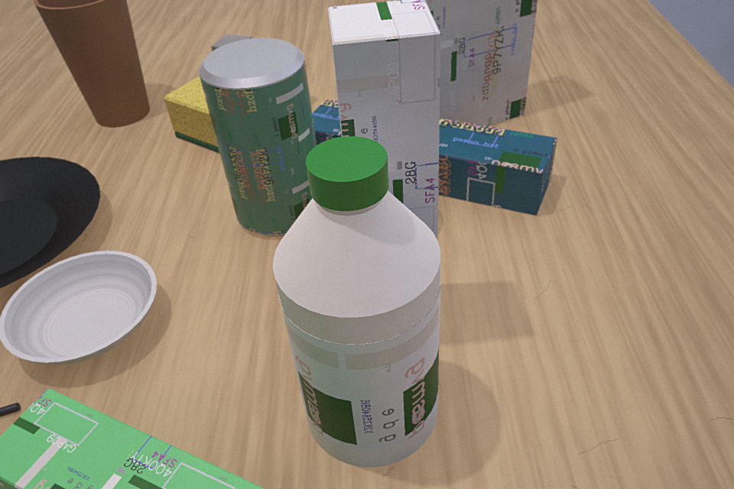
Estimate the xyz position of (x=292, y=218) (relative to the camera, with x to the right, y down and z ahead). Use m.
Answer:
(-0.052, -0.018, 0.429)

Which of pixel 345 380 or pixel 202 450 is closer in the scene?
pixel 345 380

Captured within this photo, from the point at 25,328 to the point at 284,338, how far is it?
0.517 feet

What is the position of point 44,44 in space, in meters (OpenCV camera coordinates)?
(-0.385, -0.239, 0.738)

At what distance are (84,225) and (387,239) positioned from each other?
28.9 centimetres

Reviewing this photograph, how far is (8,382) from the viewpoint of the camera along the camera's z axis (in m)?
0.358

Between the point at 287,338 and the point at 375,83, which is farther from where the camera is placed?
the point at 287,338

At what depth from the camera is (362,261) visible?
0.229 m

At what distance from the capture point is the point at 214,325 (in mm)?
381

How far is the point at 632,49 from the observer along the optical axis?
0.629 m

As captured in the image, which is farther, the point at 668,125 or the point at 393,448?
the point at 668,125

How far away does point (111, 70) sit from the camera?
0.537 metres

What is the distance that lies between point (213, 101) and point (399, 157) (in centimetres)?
15.0

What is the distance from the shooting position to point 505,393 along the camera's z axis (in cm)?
33.1

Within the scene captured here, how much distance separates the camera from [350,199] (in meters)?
0.220

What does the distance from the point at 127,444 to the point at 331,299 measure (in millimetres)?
129

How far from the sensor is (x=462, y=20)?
0.461 m
